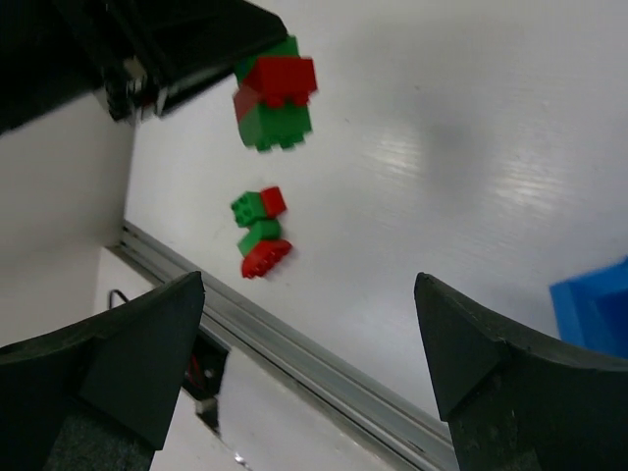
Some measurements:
Relative to my fingers, the green lego seen at (x=288, y=48) is on my left.
In the gripper's forward direction, the gap from the tips to the square green plastic brick seen at (x=247, y=208) measures 8.6 in.
For alignment with the square green plastic brick seen at (x=247, y=208), the direction of travel is left.
